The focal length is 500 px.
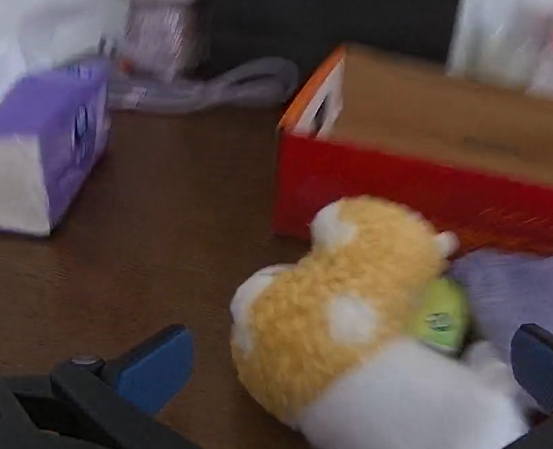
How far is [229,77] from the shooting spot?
1.562ft

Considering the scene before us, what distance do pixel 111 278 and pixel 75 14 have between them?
18.7 centimetres

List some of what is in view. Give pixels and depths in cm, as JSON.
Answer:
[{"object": "plush toy", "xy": [356, 333], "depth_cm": 16.5}, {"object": "table", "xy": [19, 293], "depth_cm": 24.2}]

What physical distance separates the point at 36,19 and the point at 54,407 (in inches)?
10.65

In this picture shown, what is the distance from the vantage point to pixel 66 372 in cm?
9.0

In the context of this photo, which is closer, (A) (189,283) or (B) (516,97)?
(A) (189,283)

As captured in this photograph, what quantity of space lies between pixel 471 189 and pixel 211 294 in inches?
5.80

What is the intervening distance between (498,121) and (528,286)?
10.89 inches

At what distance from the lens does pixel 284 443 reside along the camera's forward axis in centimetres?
18.6

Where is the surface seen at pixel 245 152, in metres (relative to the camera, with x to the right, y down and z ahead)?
(-0.025, -0.057, 0.402)

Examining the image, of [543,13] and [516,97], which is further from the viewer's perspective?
[543,13]

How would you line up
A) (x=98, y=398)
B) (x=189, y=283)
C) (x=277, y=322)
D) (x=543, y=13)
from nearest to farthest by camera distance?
1. (x=98, y=398)
2. (x=277, y=322)
3. (x=189, y=283)
4. (x=543, y=13)

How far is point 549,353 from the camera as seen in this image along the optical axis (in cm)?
10.0

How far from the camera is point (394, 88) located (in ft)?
1.478

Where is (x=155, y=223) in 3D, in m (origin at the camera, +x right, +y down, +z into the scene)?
(-0.076, 0.000, 0.308)

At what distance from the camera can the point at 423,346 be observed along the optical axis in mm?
170

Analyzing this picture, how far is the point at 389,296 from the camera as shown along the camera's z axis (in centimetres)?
17.8

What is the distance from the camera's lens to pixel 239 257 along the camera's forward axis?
0.286 m
